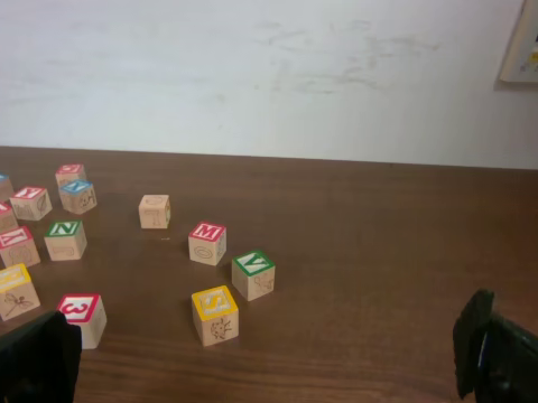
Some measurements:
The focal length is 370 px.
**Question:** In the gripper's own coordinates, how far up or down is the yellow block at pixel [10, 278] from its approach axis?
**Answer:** 11.8 cm down.

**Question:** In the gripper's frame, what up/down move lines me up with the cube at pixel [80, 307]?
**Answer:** 12.2 cm down.

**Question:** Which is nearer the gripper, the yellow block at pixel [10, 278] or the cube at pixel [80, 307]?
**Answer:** The cube.

